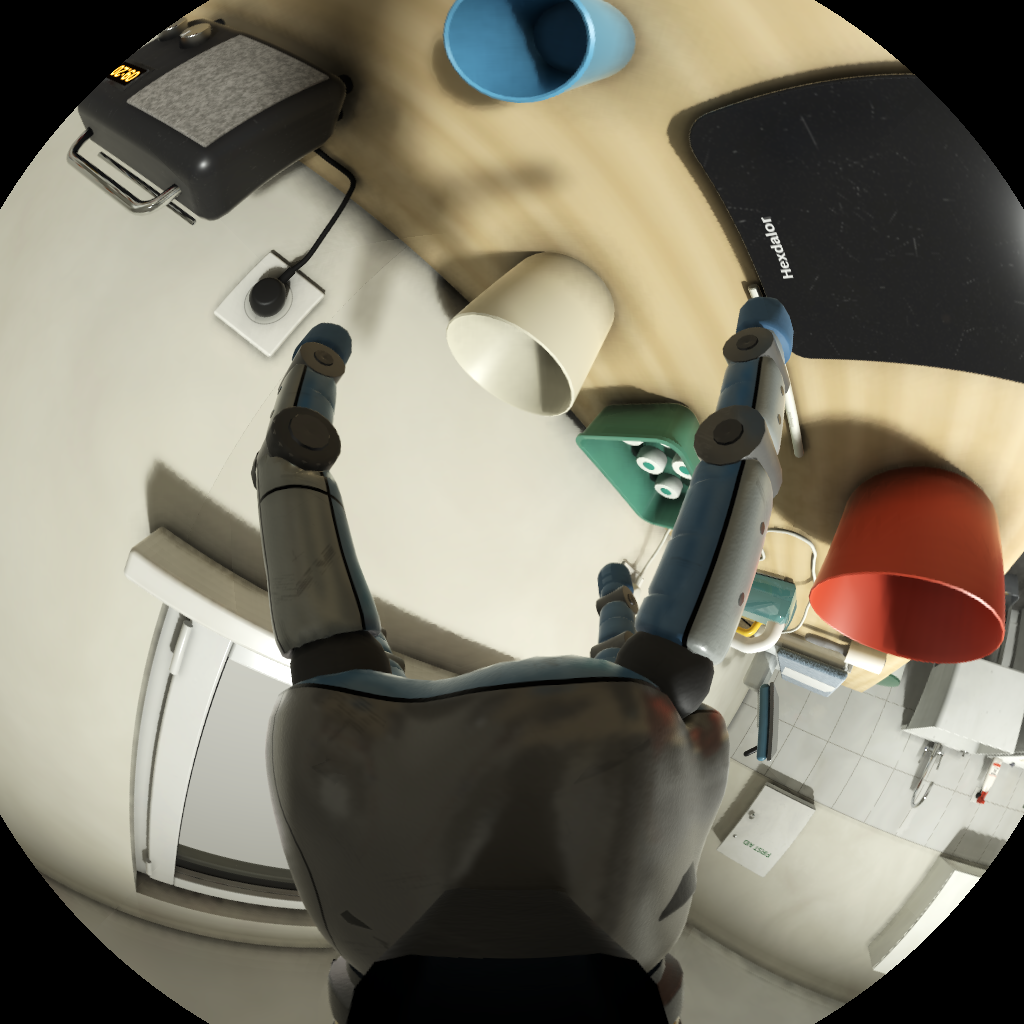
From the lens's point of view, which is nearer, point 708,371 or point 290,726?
point 290,726

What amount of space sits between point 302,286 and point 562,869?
40.7 cm

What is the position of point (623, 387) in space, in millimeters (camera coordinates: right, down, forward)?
(123, -137, 365)

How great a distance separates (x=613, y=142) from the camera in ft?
0.415

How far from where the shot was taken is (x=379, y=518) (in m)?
0.365

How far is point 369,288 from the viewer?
12.05 inches

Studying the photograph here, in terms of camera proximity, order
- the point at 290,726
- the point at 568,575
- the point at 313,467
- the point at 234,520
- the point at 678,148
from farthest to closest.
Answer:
1. the point at 568,575
2. the point at 234,520
3. the point at 678,148
4. the point at 313,467
5. the point at 290,726

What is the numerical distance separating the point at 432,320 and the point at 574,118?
0.874 feet

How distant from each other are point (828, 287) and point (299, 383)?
253 mm

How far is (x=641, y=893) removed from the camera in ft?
0.063

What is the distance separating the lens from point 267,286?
223mm

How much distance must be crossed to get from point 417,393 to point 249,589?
269 millimetres

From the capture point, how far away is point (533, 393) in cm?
32.4

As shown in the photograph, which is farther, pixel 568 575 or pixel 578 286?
pixel 568 575

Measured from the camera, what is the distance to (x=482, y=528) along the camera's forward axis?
1.439ft

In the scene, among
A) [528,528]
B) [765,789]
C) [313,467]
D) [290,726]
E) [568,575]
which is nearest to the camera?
[290,726]

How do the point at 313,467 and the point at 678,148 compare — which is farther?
the point at 678,148

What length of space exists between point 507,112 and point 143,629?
0.558 meters

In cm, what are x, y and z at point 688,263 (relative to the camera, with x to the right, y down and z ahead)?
(12.2, -17.2, 18.6)

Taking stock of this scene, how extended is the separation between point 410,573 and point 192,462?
269 mm

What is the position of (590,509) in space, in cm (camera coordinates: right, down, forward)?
(12.0, -0.4, 53.8)

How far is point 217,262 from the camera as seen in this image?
207mm

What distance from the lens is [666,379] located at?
1.025ft
